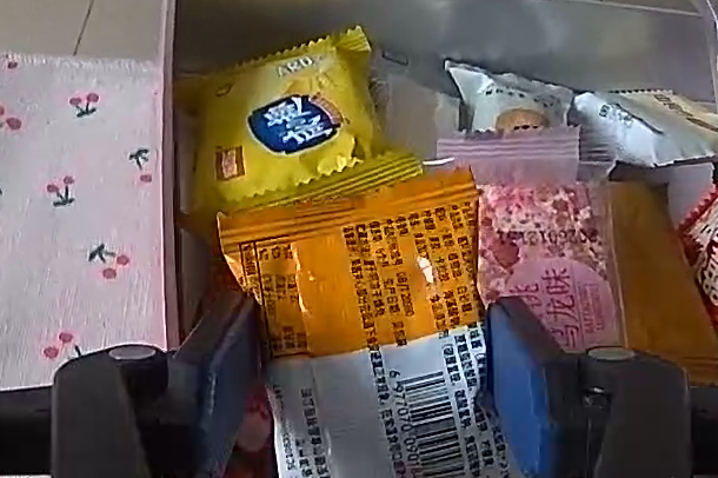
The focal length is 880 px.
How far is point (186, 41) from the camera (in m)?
0.28
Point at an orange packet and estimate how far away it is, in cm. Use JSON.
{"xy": [366, 278], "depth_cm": 14.1}
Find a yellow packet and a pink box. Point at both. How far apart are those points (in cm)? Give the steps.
Yellow packet: pixel (290, 132), depth ≈ 23.5 cm
Pink box: pixel (171, 138), depth ≈ 22.2 cm
Difference across the image ≈ 3.0 cm
Depth difference = 23.5 − 22.2 = 1.3 cm
Total distance = √(difference across the image² + depth difference²) = √(3.0² + 1.3²) = 3.3 cm
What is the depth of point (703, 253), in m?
0.25
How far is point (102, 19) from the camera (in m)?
0.86
